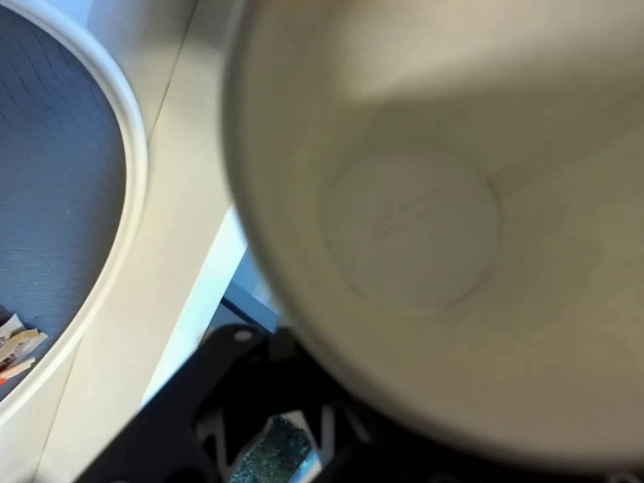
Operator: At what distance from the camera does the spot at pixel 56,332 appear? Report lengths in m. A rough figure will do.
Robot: 0.50m
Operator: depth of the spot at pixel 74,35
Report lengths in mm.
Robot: 285mm
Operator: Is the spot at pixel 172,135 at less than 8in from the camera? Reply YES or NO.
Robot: NO
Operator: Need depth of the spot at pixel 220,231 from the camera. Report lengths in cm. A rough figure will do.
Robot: 51cm
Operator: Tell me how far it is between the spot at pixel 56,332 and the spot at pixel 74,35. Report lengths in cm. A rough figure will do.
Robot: 33cm
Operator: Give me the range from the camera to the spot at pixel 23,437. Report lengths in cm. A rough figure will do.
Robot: 61cm
